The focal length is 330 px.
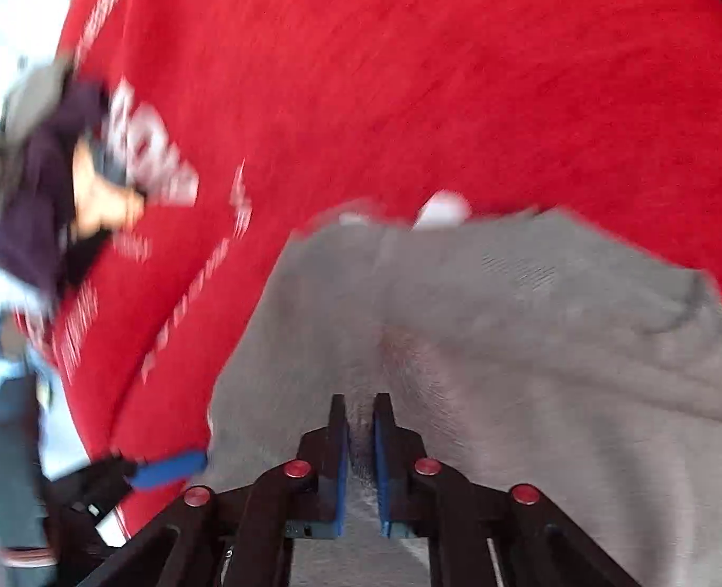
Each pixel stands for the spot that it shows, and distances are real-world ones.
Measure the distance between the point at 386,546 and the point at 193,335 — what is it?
0.274 m

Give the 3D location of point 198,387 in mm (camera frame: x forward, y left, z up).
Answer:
(260, 149, -84)

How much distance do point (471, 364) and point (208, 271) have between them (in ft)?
1.019

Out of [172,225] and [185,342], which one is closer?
[185,342]

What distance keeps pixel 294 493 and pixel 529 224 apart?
0.631 feet

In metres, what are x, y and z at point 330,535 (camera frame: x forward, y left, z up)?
(0.064, 0.007, -0.060)

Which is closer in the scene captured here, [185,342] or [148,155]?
[185,342]

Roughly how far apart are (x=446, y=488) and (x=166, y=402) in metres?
0.302

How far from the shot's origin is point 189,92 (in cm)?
26.6

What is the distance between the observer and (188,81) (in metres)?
0.254

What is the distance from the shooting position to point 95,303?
0.451 metres

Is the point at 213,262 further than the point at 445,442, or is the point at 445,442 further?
the point at 213,262

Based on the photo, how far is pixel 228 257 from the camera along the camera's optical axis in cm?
34.6

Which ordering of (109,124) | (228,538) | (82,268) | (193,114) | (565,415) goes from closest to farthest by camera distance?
(228,538) < (565,415) < (193,114) < (109,124) < (82,268)

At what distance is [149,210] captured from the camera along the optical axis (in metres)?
0.535

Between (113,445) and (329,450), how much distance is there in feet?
1.239

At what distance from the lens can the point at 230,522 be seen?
0.191ft

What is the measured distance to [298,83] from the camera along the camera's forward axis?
0.195 meters

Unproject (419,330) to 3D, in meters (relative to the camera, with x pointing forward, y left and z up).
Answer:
(0.182, -0.033, -0.021)

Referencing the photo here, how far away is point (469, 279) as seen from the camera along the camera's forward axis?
0.619 feet

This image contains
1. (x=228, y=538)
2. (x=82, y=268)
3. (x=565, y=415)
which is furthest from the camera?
(x=82, y=268)

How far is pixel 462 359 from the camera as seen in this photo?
167mm

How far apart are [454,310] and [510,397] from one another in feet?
0.196
